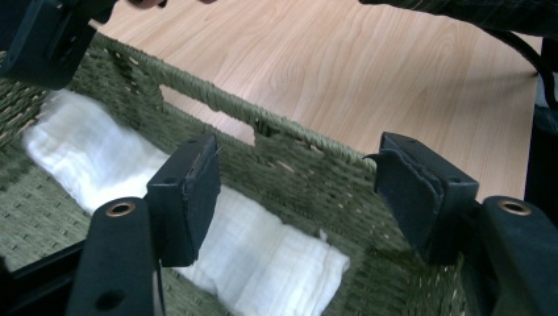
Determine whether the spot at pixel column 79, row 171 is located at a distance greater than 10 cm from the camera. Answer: Yes.
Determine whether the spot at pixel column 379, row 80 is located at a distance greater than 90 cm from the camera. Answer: No.
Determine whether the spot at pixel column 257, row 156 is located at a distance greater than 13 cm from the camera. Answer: Yes.
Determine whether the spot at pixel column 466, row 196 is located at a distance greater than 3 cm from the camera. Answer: Yes.
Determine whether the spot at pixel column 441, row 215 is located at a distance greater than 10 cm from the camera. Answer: No.
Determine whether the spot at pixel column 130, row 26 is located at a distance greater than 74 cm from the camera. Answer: No.
